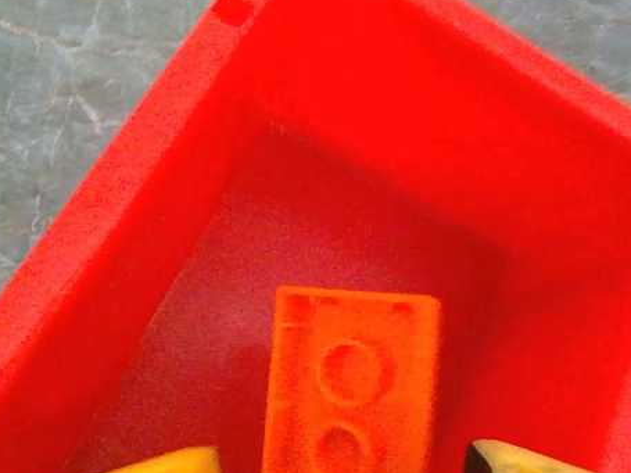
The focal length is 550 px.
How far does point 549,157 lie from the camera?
0.142 m

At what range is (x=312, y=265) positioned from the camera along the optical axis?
0.180m

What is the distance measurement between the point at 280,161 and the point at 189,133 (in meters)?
0.080

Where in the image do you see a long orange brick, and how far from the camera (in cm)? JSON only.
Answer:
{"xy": [346, 450], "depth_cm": 10.2}

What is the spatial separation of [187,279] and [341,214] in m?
0.056

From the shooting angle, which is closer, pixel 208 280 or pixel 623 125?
pixel 623 125

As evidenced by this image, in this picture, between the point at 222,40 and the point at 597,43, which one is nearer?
the point at 222,40

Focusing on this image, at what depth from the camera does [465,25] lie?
0.406ft

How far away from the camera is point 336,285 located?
180 mm

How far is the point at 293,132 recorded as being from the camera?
0.189m

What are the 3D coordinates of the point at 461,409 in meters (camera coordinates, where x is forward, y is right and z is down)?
(0.168, 0.046, 0.055)

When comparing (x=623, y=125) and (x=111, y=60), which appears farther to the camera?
(x=111, y=60)

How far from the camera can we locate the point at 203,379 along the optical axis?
0.163 metres

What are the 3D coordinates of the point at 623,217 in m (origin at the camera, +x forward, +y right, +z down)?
(0.140, 0.081, -0.005)

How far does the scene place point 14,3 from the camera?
7.44 inches

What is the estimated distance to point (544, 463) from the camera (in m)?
0.078

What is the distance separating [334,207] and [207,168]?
0.061 m

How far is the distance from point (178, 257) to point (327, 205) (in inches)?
2.20
